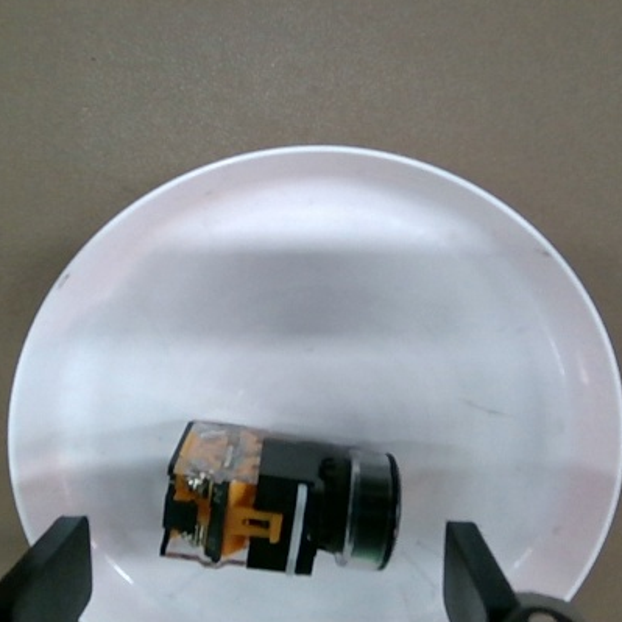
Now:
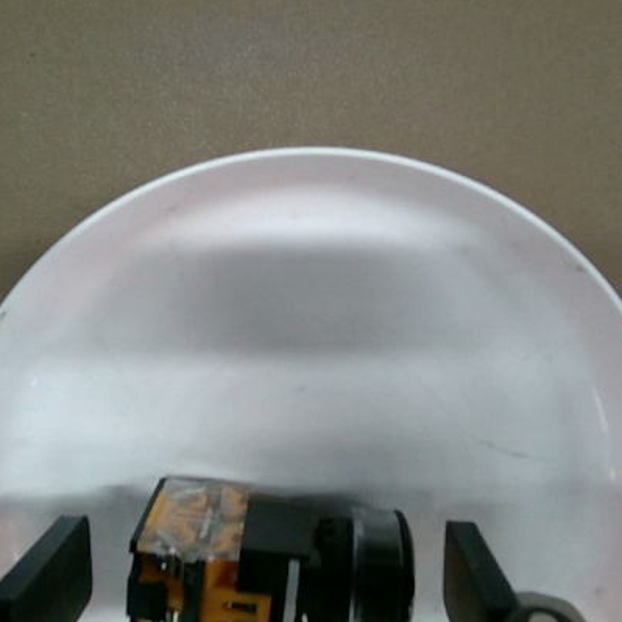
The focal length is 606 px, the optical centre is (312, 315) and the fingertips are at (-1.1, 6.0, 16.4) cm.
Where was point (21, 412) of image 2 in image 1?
[75, 363]
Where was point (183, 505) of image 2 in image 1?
[208, 442]
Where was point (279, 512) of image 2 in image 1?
[290, 450]
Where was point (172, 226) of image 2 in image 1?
[206, 209]
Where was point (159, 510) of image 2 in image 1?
[190, 445]
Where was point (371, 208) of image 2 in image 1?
[376, 198]
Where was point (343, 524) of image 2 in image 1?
[343, 462]
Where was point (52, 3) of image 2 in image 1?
[111, 16]
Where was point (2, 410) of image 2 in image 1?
[60, 361]
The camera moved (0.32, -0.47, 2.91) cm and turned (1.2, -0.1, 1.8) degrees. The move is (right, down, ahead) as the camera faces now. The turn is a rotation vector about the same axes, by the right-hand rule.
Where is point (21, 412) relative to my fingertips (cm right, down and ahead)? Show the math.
In image 1: (75, 363)
Lens distortion: small
With the camera's turn undone = (75, 363) rotated by (-1.2, 0.1, -1.8) degrees = (78, 383)
Parallax in x = 78 - 21 = 57 px
Pixels from centre = 78 - 312 = -234 px
Depth = (focal length × move right - pixels from centre × move ahead) / parallax = (606 × 0.32 - (-234) × 2.91) / 57 = (193.92 - (-680.94)) / 57 = 874.86 / 57 = 15.3 cm
Right of the camera = (x - centre x) × depth / focal length = (21 - 312) × 15.3 / 606 = -7.3 cm
Down from the camera = (y - centre y) × depth / focal length = (412 - 315) × 15.3 / 606 = 2.4 cm
Offset = (right, down, depth) - fingertips = (-7.3, 2.4, 15.3) - (-1.1, 6.0, 16.4) = (-6.2, -3.6, -1.1) cm
Between the fingers? no
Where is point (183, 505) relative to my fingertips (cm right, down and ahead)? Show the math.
In image 1: (208, 442)
Lens distortion: small
With the camera's turn undone = (208, 442) rotated by (-1.2, 0.1, -1.8) degrees = (213, 458)
Parallax in y = 458 - 505 = -47 px
Pixels from centre = 458 - 315 = 143 px
Depth = (focal length × move down - pixels from centre × move ahead) / parallax = (606 × (-0.47) - 143 × 2.91) / (-47) = (-284.82 - 416.13) / (-47) = -700.95 / (-47) = 14.9 cm
Right of the camera = (x - centre x) × depth / focal length = (183 - 312) × 14.9 / 606 = -3.2 cm
Down from the camera = (y - centre y) × depth / focal length = (505 - 315) × 14.9 / 606 = 4.7 cm
Offset = (right, down, depth) - fingertips = (-3.2, 4.7, 14.9) - (-1.1, 6.0, 16.4) = (-2.1, -1.3, -1.5) cm
Between the fingers? maybe
